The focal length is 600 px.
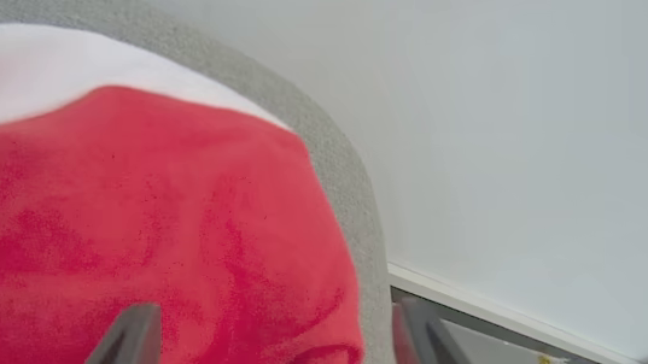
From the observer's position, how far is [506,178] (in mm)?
514

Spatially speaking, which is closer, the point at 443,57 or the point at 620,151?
the point at 443,57

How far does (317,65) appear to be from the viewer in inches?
16.89

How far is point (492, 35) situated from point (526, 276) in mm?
306

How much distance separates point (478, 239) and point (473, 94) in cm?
17.5

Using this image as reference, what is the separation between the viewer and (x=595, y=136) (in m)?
0.482

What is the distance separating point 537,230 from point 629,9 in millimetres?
223

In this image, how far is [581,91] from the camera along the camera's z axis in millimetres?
449

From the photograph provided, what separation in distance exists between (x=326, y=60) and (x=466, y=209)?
201mm

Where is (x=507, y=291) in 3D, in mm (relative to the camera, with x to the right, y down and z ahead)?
(203, 120, 648)

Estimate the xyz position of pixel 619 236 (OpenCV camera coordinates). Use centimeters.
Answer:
(28.5, 5.3, 57.8)

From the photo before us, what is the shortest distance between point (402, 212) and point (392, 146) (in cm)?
8.1

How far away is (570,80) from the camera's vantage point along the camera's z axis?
0.442 m

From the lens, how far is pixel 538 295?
26.15 inches

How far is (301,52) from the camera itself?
16.54 inches

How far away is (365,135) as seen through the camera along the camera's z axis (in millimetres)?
477

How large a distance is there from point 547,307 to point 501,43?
0.388 m

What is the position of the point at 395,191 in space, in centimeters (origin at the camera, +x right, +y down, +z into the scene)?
(6.2, 0.8, 52.3)

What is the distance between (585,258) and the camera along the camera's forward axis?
0.604m
